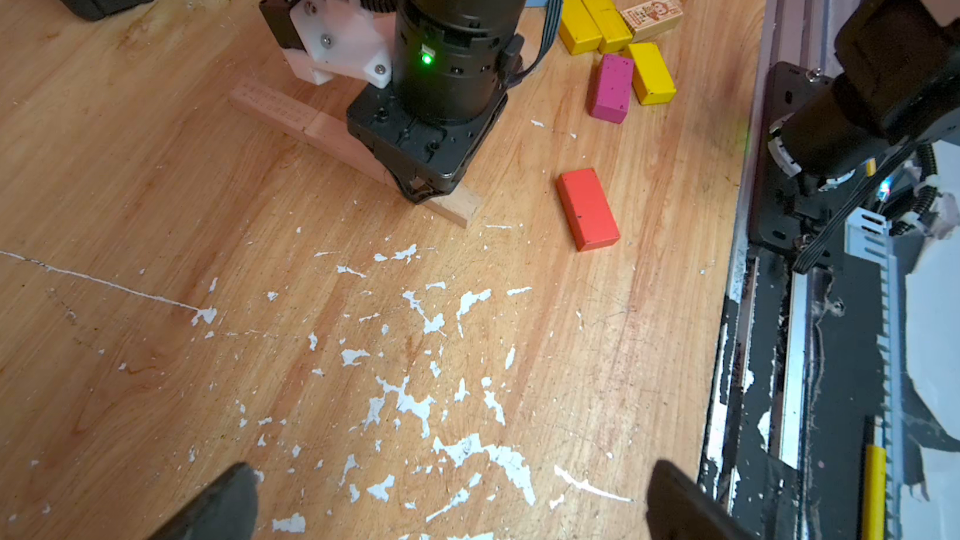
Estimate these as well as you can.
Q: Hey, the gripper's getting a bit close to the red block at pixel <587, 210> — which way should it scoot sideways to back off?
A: left
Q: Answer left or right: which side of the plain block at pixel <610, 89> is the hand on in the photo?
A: left
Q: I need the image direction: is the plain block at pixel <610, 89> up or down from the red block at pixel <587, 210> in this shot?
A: up
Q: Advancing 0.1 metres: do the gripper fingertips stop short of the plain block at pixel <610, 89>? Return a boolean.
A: true
